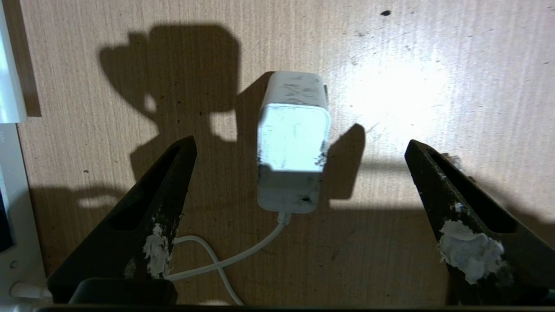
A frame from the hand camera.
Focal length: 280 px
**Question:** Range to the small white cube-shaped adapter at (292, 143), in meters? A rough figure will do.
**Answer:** Roughly 0.12 m from the viewpoint.

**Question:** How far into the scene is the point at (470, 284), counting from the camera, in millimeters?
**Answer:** About 84 mm from the camera.

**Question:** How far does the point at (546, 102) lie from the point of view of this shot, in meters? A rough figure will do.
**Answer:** Depth: 0.17 m.

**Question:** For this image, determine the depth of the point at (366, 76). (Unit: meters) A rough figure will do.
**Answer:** The camera is 0.17 m from the point at (366, 76).

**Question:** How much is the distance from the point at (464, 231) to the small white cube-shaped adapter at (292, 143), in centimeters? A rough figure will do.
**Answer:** Best guess: 7 cm.

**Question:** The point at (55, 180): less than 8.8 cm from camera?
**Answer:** no

